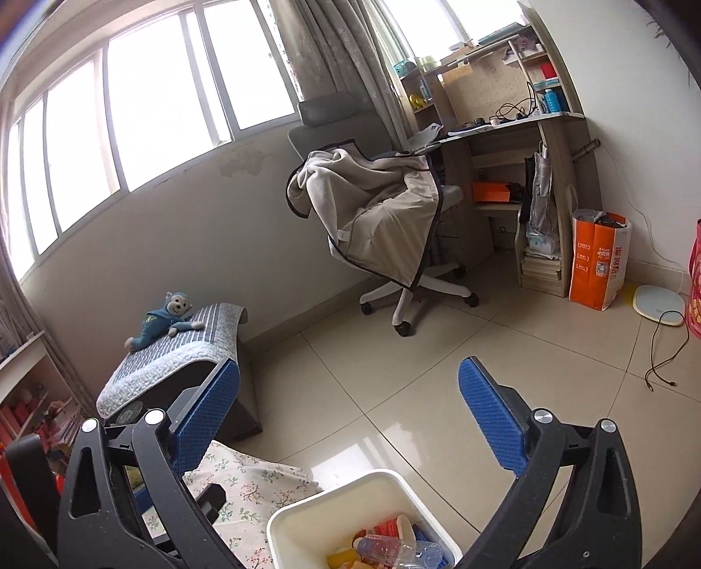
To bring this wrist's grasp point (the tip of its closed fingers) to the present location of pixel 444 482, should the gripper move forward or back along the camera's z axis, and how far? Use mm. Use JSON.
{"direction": "forward", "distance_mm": 345}

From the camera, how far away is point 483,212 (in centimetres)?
128.5

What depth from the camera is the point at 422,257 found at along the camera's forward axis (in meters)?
0.86

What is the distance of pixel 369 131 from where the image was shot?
47.57 inches

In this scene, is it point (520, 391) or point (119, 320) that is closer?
point (520, 391)

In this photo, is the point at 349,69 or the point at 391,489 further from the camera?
the point at 349,69

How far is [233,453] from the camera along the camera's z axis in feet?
1.54

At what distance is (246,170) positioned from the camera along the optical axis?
1.17m

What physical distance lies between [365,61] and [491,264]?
129.0cm

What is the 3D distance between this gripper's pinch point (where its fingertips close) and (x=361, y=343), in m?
1.02

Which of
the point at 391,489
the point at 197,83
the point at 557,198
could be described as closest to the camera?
the point at 391,489

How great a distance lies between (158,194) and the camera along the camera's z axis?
3.279 feet

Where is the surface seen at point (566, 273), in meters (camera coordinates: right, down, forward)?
(0.834, -0.051, 0.803)

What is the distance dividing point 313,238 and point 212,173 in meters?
0.62

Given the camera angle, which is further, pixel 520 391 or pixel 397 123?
pixel 397 123

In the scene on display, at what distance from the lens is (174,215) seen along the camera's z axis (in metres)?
1.06

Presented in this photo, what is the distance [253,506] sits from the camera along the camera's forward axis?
311mm

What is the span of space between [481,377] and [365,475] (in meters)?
0.33

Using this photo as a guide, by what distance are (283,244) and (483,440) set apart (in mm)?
1188

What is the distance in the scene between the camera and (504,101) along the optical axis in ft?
3.12

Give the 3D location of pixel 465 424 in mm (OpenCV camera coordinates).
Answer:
(302, 363, 600)

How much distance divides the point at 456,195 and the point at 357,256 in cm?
46.1

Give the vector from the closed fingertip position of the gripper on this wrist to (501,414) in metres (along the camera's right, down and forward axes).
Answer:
(0.050, 0.007, -0.055)

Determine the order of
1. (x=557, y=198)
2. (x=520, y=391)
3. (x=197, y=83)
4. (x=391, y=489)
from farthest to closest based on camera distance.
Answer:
(x=197, y=83)
(x=557, y=198)
(x=520, y=391)
(x=391, y=489)

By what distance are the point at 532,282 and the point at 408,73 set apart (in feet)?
4.49

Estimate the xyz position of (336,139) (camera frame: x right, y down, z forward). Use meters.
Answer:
(-0.070, -0.706, 1.169)

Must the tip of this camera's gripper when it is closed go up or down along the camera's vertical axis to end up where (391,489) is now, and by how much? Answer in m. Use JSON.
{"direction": "down", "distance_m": 0.266}
